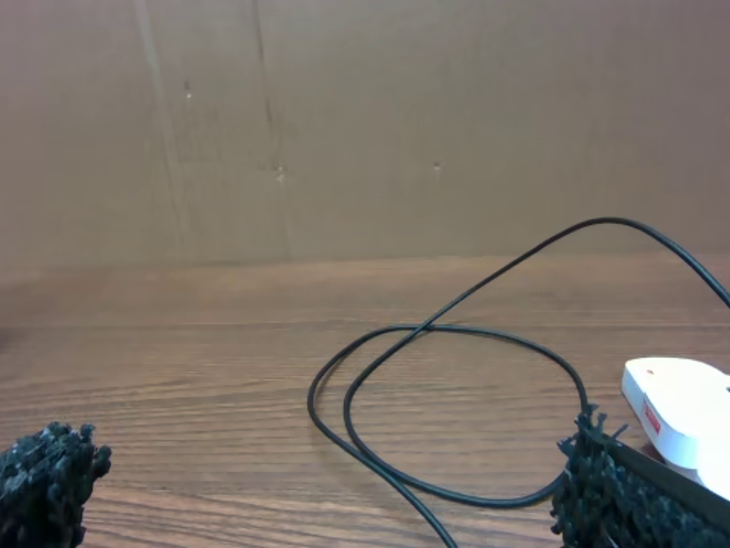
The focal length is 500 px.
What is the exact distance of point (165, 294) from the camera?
23.65 inches

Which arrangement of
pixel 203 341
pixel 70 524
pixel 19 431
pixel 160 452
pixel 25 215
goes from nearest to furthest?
pixel 70 524
pixel 160 452
pixel 19 431
pixel 203 341
pixel 25 215

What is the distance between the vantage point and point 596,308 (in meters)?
0.501

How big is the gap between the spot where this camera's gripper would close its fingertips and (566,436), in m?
0.304

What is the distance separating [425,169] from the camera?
0.599 metres

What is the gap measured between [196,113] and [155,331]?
27.1 cm

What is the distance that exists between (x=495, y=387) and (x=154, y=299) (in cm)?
41.2

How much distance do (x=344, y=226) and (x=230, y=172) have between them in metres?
0.161

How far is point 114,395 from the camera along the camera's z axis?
0.423 metres

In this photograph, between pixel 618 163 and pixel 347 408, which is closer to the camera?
pixel 347 408

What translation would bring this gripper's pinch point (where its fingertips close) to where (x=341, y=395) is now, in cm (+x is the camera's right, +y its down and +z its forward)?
(-1.3, 6.5, 31.0)

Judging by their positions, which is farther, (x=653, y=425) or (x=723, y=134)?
(x=723, y=134)

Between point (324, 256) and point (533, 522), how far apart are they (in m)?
0.430

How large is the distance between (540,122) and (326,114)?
0.801 ft

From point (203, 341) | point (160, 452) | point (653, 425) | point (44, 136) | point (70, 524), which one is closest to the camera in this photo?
point (70, 524)

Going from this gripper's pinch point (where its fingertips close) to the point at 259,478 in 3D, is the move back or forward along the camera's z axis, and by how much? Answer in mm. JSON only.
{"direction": "forward", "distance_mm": 235}

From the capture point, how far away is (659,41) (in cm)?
52.2

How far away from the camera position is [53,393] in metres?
0.428

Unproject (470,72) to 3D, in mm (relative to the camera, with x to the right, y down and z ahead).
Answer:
(116, -222, 550)

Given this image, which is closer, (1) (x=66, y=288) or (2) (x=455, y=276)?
(2) (x=455, y=276)

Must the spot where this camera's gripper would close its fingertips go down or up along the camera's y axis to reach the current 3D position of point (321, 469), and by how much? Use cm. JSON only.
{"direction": "down", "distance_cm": 9.8}

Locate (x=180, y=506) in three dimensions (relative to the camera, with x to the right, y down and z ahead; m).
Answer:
(-0.120, 0.151, 0.312)

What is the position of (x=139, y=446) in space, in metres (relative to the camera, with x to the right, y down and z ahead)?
(-0.171, 0.131, 0.362)

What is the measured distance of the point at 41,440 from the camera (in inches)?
3.04

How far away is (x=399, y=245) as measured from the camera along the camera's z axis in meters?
0.641

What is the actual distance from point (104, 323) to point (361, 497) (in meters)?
0.382

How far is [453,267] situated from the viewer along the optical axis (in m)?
0.607
